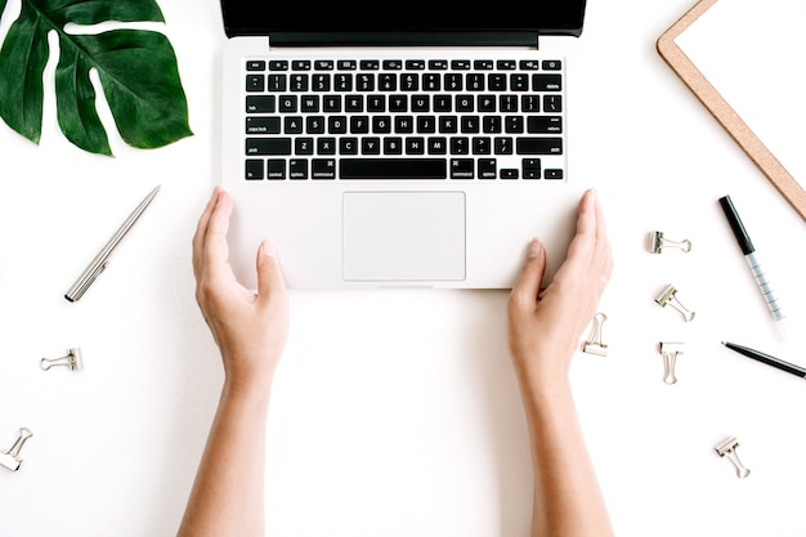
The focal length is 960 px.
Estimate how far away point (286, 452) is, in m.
0.844
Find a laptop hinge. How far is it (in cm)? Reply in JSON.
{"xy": [406, 40], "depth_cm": 83.2}
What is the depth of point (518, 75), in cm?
82.6
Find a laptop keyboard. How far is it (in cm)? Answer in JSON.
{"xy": [403, 119], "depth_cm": 82.4}
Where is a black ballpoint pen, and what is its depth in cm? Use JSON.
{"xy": [768, 359], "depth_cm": 83.9}
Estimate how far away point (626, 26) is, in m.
0.865
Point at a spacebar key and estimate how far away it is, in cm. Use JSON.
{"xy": [393, 169], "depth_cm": 82.3}
